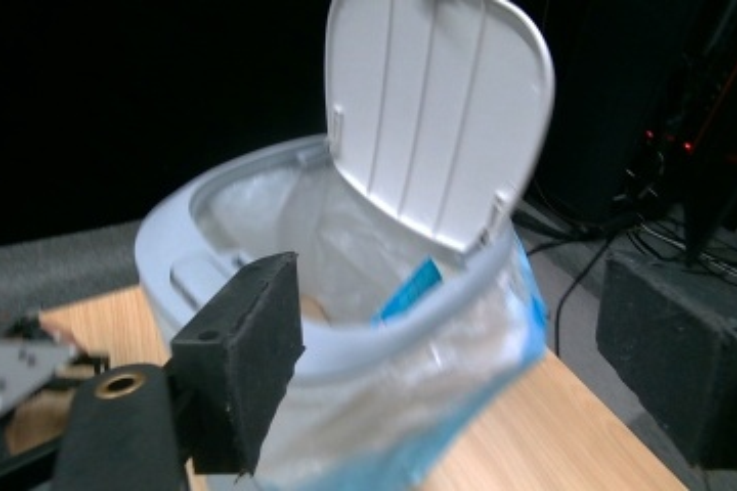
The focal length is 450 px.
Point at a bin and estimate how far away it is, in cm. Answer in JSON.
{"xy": [369, 338], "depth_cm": 20.1}
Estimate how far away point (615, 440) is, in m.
0.440
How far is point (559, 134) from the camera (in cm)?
166.3
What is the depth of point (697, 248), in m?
1.480
